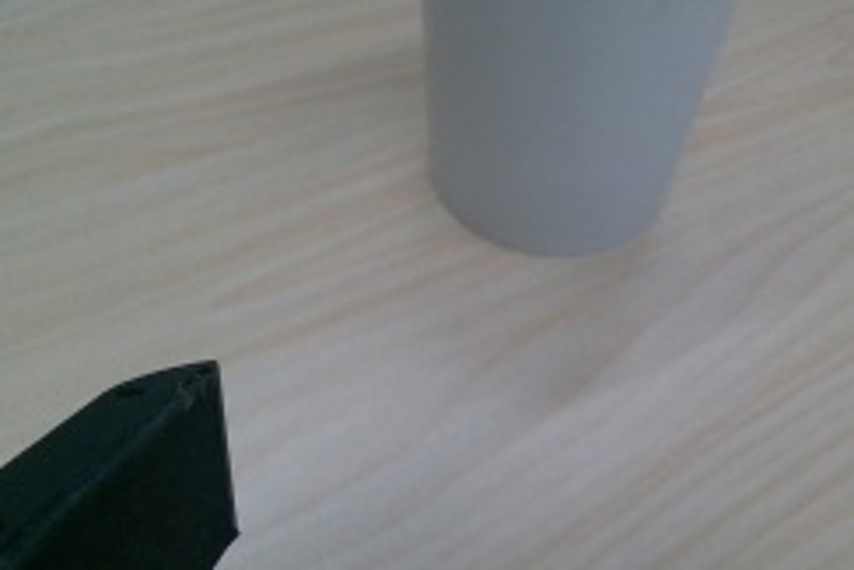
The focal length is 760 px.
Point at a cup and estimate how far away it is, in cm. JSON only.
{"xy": [582, 82], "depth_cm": 18.7}
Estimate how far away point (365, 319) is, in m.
0.221
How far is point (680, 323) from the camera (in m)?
0.229
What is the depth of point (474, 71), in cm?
19.6
